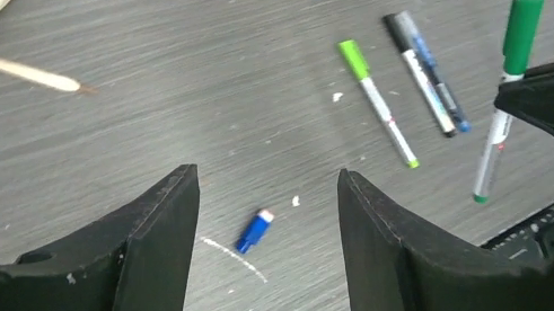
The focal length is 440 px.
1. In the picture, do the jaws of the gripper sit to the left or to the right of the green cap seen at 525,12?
Left.
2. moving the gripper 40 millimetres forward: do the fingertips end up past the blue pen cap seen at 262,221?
No.
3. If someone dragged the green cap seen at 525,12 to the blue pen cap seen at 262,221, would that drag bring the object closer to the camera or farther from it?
Farther.
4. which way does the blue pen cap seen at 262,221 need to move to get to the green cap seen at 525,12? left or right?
Right.
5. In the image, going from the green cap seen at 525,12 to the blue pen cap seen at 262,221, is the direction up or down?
Down.
